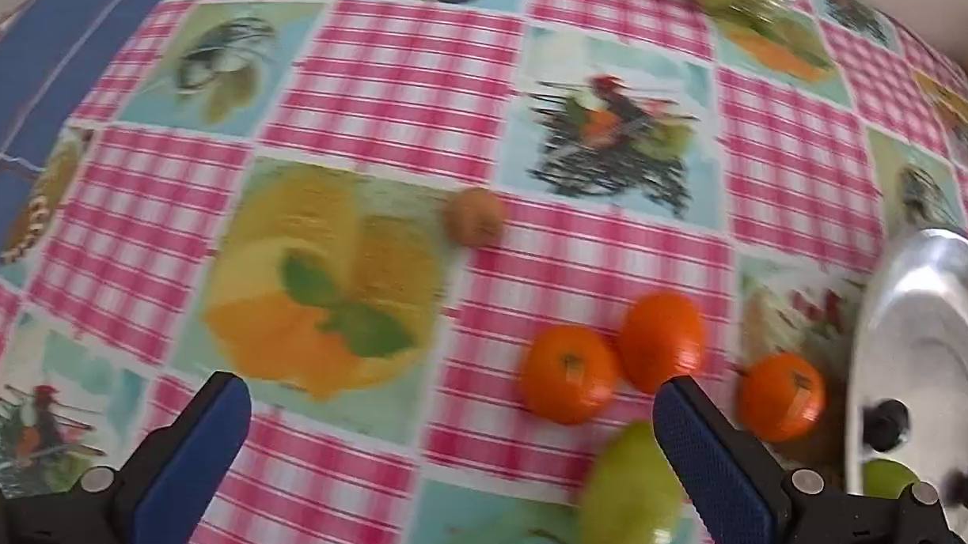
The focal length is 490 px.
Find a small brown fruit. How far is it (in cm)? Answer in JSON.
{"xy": [476, 217], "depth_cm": 19.3}
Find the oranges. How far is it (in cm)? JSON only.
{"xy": [568, 373], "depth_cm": 15.8}
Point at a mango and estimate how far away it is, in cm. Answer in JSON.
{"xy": [630, 496], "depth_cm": 13.3}
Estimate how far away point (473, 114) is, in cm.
24.3
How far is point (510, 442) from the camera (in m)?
0.17
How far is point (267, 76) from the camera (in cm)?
26.2
